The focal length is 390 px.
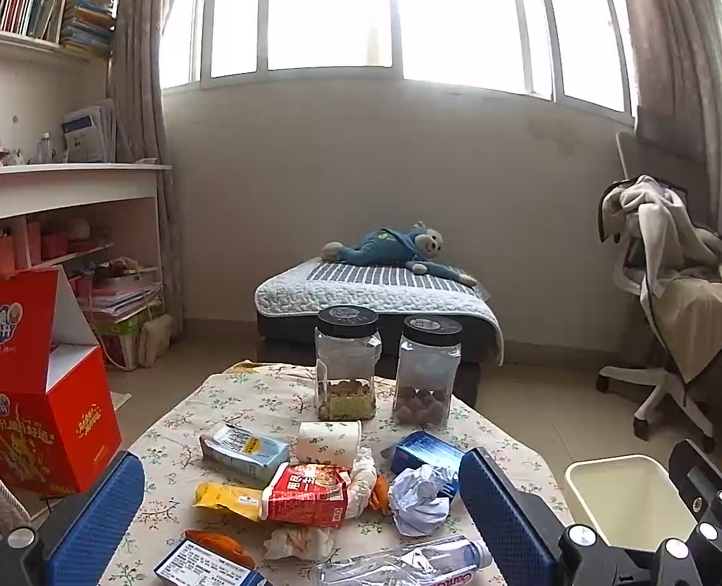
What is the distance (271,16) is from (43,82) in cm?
92.0

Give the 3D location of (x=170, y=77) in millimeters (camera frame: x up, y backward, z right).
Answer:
(955, -1349, -754)

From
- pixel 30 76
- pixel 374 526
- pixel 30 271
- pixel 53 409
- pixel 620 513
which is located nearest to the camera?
pixel 374 526

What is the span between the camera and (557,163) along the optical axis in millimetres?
1319

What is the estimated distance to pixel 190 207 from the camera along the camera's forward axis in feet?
4.737

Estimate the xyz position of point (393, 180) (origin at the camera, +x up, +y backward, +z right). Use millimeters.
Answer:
(409, -1386, 123)

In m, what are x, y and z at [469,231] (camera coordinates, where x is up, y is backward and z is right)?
(0.234, -1.411, 0.404)

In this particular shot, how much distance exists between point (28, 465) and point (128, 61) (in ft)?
4.621

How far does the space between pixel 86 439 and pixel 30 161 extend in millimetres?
1039

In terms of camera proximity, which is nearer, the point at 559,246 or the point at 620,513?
the point at 620,513

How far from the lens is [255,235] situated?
146.1 cm

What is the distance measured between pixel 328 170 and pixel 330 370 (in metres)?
0.997

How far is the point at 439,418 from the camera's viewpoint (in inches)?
23.20

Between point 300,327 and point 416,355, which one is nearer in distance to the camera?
point 416,355

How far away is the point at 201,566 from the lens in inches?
10.98

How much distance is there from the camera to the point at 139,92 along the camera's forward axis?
3.849ft

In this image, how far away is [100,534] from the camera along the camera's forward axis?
6.5cm

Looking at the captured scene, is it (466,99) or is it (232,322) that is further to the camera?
(232,322)

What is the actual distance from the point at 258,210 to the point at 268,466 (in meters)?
1.172

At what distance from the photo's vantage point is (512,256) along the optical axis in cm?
142.0

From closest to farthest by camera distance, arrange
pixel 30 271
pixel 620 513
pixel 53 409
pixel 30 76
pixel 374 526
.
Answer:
pixel 374 526 < pixel 620 513 < pixel 53 409 < pixel 30 271 < pixel 30 76

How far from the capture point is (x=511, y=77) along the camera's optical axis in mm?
1303

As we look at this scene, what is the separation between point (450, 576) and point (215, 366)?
121.1cm
